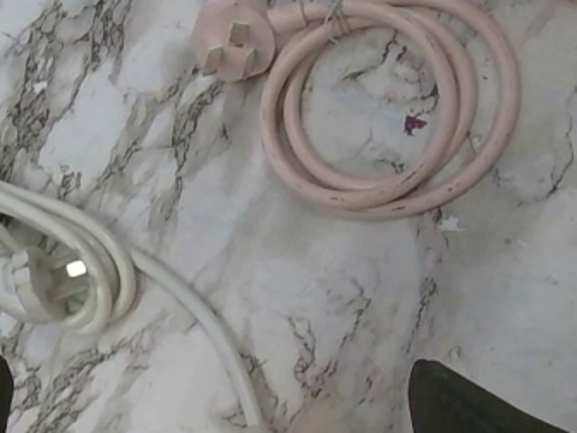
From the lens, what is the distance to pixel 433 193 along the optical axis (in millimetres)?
280

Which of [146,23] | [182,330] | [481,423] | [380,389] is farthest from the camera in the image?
[146,23]

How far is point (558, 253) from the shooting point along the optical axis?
10.43 inches

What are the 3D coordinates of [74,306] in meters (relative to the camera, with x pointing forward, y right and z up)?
(0.296, -0.097, -0.041)

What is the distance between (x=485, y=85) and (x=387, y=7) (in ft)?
0.171

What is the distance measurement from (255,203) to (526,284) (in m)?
0.119

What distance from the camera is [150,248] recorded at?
317 mm

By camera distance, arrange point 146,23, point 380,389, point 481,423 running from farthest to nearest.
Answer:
1. point 146,23
2. point 380,389
3. point 481,423

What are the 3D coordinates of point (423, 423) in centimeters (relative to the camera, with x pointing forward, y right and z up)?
(13.9, 2.8, -4.3)

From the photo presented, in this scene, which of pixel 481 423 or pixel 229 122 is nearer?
pixel 481 423

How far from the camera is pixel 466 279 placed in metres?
0.273

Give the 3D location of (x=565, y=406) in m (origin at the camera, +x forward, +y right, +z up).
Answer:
(0.252, 0.103, -0.071)

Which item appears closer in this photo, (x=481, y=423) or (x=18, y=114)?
(x=481, y=423)

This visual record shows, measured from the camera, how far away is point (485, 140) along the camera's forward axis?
28.3 cm

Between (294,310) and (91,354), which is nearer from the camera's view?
(294,310)

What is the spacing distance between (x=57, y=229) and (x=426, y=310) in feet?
0.552

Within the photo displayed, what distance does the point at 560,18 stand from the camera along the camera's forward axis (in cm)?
28.5

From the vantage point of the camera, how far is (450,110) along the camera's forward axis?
0.924 ft

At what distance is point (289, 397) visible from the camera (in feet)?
0.926

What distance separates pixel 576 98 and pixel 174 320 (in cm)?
19.1

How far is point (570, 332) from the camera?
0.257m
